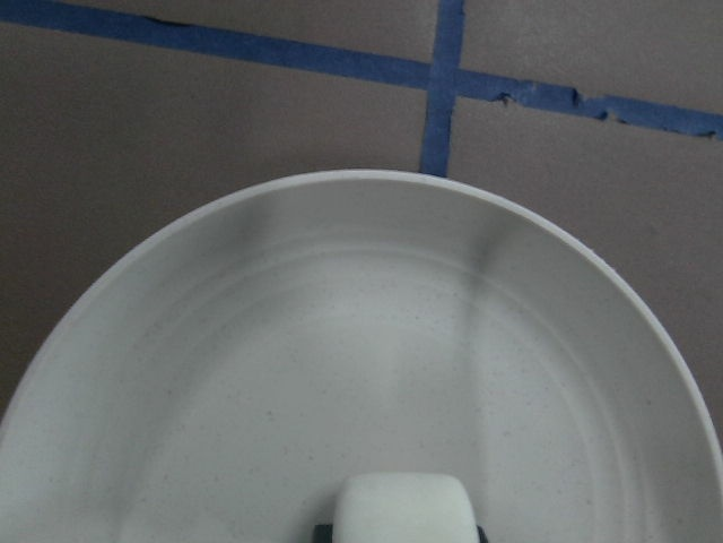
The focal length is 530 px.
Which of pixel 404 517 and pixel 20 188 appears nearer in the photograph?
pixel 404 517

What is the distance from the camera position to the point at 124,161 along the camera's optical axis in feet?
0.559

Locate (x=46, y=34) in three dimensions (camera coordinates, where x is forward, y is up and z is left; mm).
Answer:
(173, 80, 105)

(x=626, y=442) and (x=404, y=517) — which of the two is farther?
(x=626, y=442)

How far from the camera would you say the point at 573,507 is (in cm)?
16.5

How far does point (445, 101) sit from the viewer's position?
0.595ft

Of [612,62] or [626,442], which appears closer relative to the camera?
[626,442]

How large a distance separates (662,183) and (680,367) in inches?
2.71

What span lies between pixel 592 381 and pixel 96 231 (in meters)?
0.164

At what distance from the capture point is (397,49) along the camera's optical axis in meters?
0.183

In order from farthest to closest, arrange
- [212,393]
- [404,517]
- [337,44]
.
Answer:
[337,44] → [212,393] → [404,517]

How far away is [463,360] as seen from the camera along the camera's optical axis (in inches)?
6.62

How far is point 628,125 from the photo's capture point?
18.6 cm

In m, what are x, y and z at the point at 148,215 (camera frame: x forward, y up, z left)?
(0.169, 0.019, 0.069)

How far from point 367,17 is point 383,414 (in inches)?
5.30

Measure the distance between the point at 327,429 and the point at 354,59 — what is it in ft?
0.404

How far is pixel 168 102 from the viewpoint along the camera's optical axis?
0.174 m

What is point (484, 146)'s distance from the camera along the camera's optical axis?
181 millimetres

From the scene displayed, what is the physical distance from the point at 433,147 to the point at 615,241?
0.230 feet

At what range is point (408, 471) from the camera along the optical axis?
162 mm

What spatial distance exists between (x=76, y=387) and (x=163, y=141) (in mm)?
81

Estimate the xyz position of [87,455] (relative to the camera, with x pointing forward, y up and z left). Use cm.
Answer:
(14.9, -5.1, 7.8)

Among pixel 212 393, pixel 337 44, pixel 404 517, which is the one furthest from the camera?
pixel 337 44
